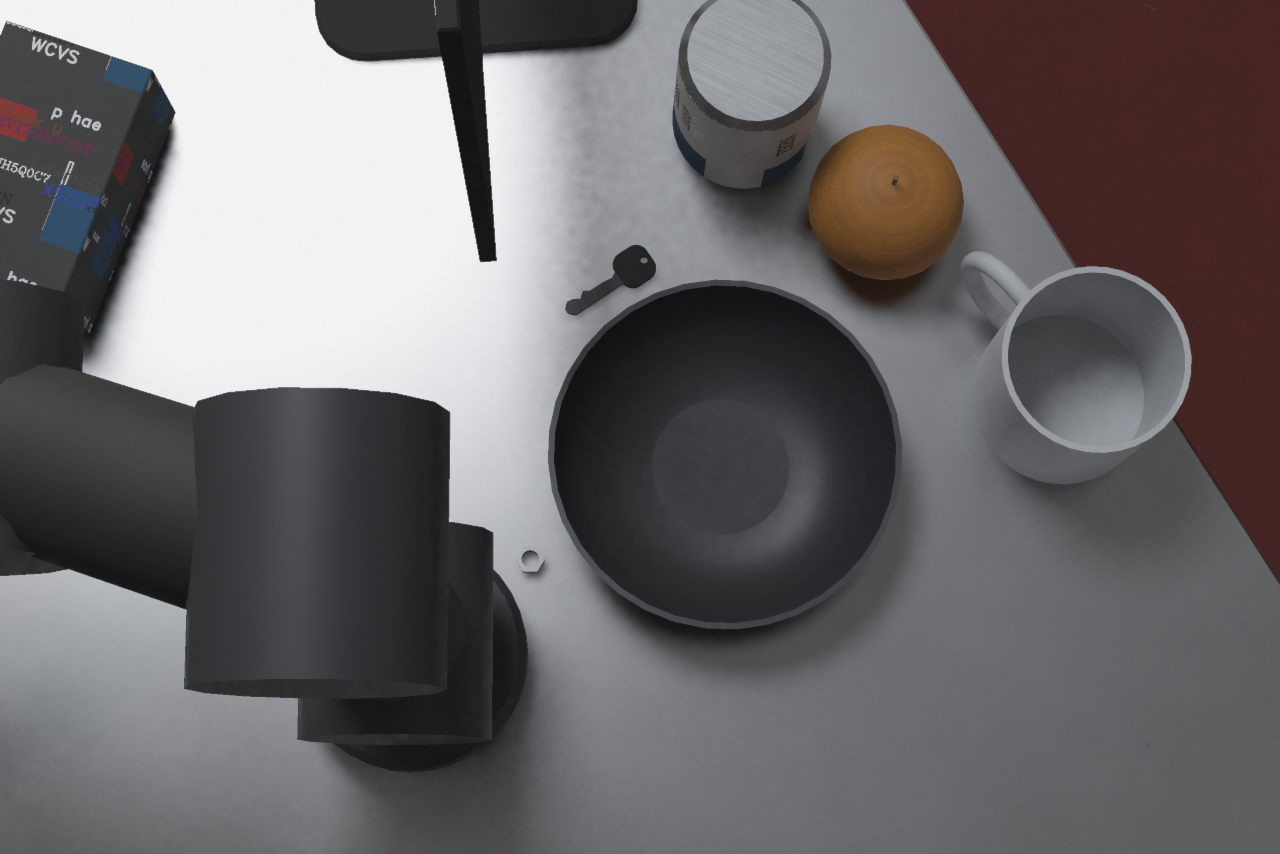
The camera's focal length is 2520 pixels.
Distance of the nut near (525,551) from the lens? I need it in m. A rough figure will do.

1.3m

How far is the mug near (1075,368) from me, looking through this camera? I need it in m. A rough figure will do.

1.3m

camera to the key near (622,275) distance pls
I need it in m. A rough figure will do.

1.3m

